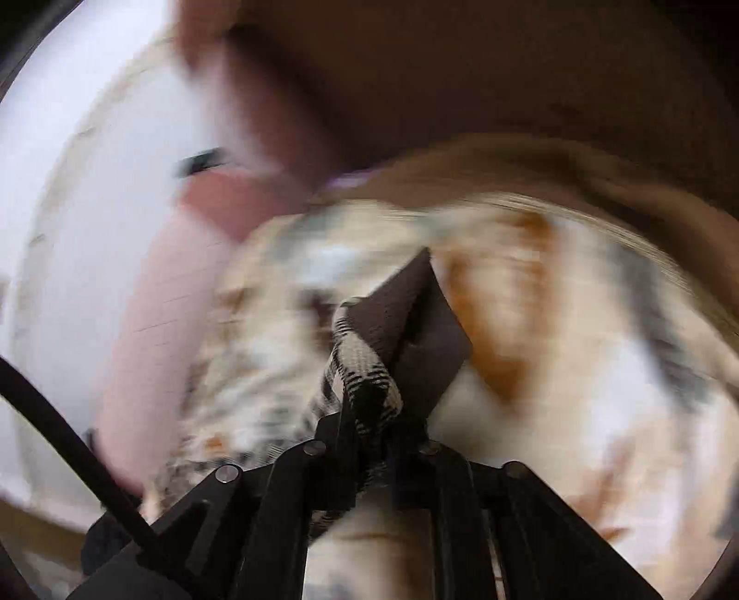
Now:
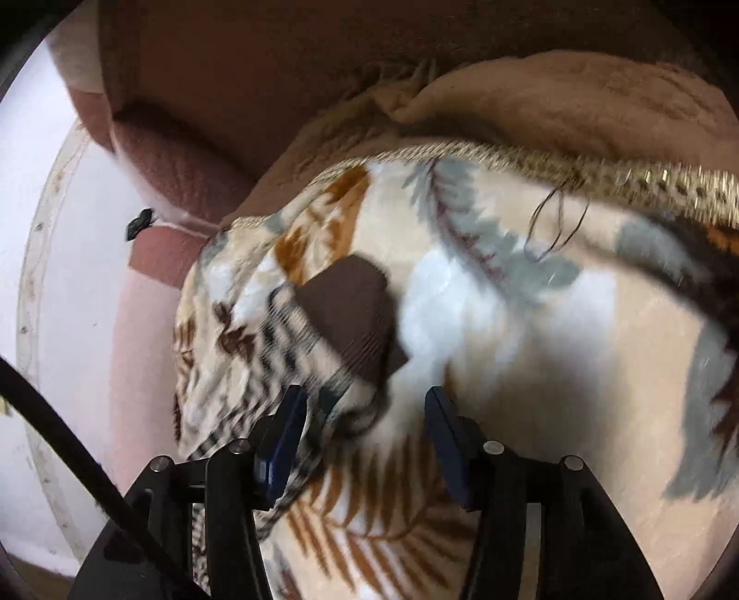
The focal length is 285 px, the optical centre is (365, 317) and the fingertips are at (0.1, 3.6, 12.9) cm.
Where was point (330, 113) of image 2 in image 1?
[506, 137]
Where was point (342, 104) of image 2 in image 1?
[527, 136]
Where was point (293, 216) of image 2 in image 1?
[462, 230]
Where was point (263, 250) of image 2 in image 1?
[403, 251]
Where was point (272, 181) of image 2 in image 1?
[413, 174]
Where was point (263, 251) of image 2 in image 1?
[404, 252]
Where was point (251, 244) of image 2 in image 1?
[392, 239]
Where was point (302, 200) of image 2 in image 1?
[469, 216]
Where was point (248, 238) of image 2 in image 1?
[388, 230]
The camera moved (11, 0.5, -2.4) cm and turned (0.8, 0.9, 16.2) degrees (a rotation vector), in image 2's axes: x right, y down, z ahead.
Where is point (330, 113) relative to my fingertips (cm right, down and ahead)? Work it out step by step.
Match in image 1: (506, 137)
Lens distortion: too large to triangulate
Depth ≈ 23.2 cm
Right of the camera ≈ -3.5 cm
Down from the camera ≈ -20.7 cm
Offset = (right, down, depth) - fingertips = (-3.5, -20.7, 23.2) - (0.1, 3.6, 12.9) = (-3.6, -24.3, 10.3) cm
Is that point where the fingertips would close? no
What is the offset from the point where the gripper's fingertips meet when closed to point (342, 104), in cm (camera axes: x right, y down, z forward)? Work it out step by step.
Match in image 1: (527, 136)
Lens distortion: too large to triangulate
Depth ≈ 21.8 cm
Right of the camera ≈ -2.2 cm
Down from the camera ≈ -20.7 cm
Offset = (right, down, depth) - fingertips = (-2.2, -20.7, 21.8) - (0.1, 3.6, 12.9) = (-2.3, -24.3, 8.9) cm
Is that point where the fingertips would close? no
